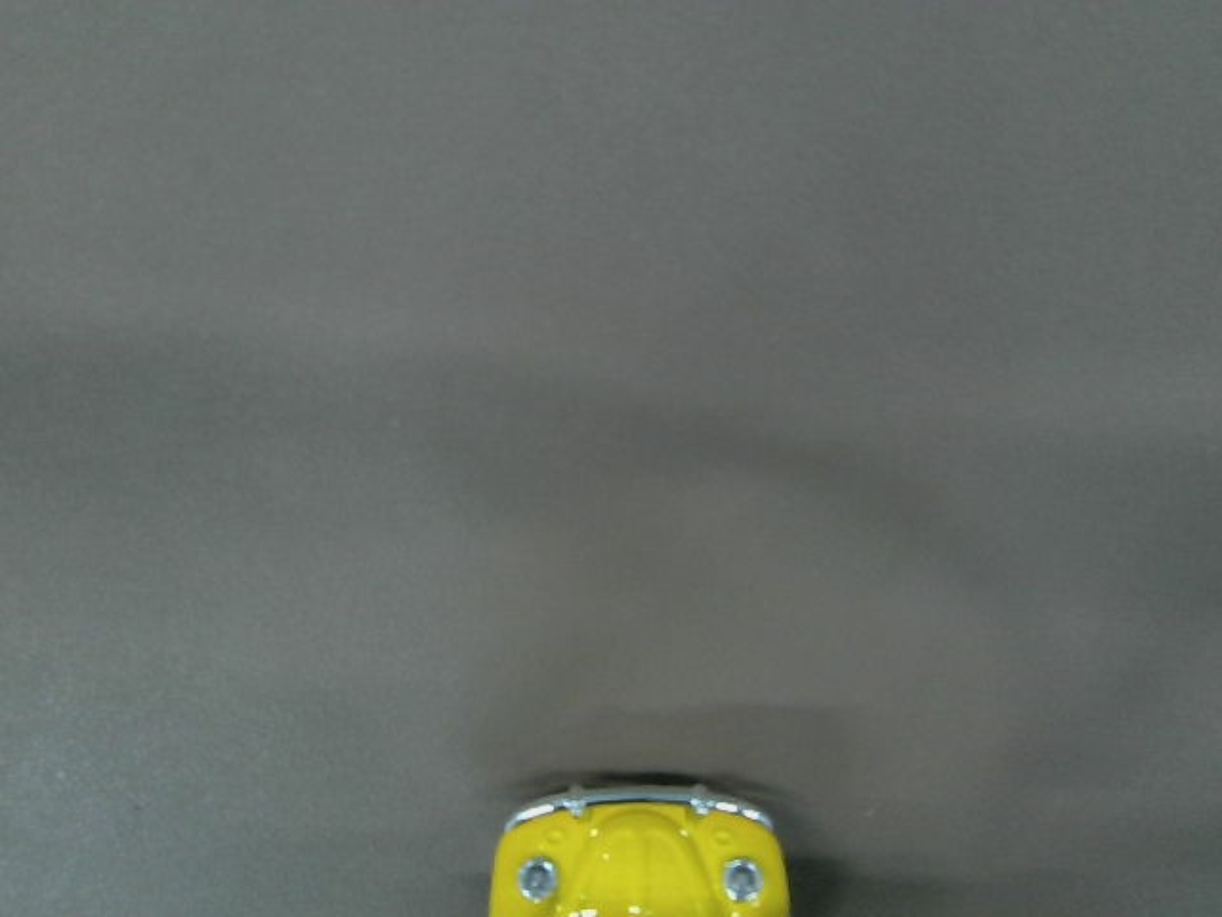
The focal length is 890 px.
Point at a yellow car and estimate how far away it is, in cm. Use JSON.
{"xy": [634, 870], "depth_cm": 13.2}
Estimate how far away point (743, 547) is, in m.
0.135
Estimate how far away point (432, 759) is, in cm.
15.0
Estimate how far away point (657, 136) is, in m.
0.112
